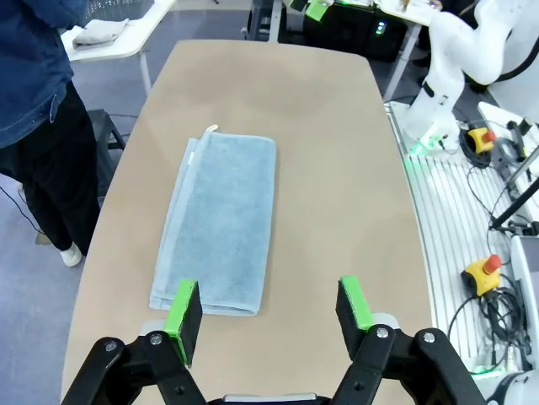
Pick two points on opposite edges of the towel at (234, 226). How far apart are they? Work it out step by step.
Actual size ≈ 18.1 cm
Endpoints: (167, 217), (271, 231)
Size in pixels = √((271 - 167)² + (231 - 217)²) = 105 px
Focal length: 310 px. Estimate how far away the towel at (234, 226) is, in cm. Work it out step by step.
Distance = focal length · actual size / size in pixels = 310 · 18.1 / 105 = 53.4 cm
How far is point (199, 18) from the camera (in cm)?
274.7
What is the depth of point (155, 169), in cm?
56.6
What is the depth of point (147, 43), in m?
2.411
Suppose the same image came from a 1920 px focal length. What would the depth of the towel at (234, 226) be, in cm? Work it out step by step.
Distance = focal length · actual size / size in pixels = 1920 · 18.1 / 105 = 331.0 cm
